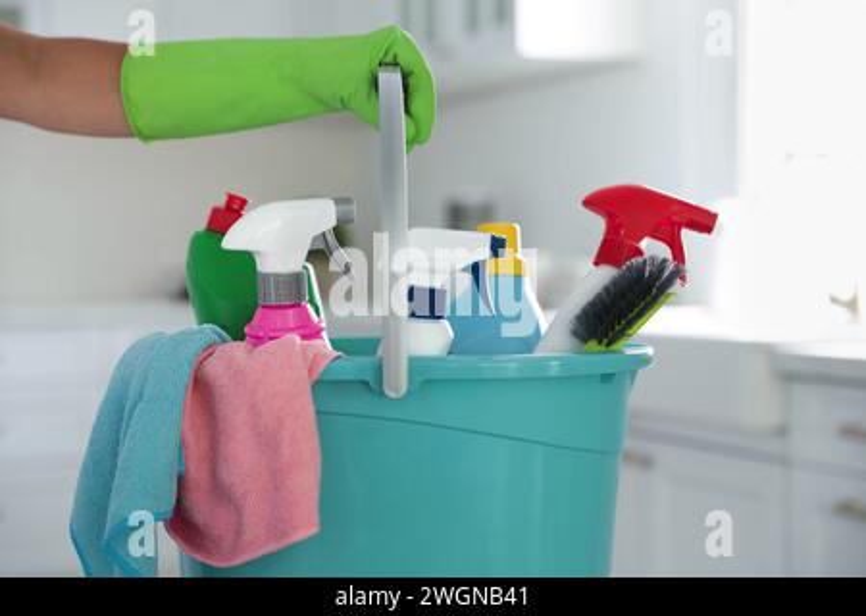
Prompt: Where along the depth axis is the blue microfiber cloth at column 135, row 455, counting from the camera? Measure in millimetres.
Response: approximately 1152 millimetres

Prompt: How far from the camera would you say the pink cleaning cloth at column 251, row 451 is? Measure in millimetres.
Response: approximately 1161 millimetres

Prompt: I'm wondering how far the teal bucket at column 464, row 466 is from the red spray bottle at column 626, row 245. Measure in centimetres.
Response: approximately 22.3 centimetres

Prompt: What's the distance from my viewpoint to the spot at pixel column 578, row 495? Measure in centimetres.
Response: approximately 123.4 centimetres

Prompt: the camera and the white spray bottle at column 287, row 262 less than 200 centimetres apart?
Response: yes

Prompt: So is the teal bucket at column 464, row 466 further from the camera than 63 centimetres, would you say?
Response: yes

